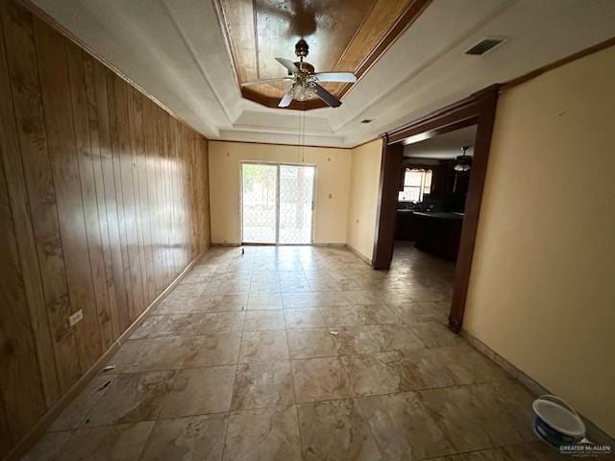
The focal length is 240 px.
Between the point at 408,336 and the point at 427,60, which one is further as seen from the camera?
the point at 408,336

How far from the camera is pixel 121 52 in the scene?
1752mm

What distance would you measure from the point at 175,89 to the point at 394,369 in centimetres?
334

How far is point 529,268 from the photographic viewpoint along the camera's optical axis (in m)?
1.84

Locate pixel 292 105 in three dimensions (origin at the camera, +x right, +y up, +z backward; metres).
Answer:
(-0.23, 1.93, -3.74)

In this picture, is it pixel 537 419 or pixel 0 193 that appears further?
pixel 537 419

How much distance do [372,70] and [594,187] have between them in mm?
1819

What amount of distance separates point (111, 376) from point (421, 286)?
369 centimetres

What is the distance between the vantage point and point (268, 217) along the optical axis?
5695 millimetres

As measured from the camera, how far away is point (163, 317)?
8.53 ft

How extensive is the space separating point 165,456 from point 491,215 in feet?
9.43

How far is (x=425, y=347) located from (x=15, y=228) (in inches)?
118

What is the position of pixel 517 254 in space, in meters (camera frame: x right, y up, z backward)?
(1.68, -0.19, -1.94)

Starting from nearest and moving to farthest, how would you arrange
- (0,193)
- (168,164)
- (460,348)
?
(0,193) < (460,348) < (168,164)

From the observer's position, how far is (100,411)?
5.01ft

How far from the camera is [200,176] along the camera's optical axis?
462cm

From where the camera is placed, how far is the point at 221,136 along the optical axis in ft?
15.9

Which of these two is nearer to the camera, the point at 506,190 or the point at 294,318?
the point at 506,190

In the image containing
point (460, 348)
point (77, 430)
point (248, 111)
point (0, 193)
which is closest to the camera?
point (0, 193)

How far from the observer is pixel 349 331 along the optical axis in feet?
8.10

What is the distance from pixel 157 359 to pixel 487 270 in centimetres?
296

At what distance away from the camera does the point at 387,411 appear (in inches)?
63.1

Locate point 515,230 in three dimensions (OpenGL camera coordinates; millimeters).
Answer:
(1674, 4, -1948)
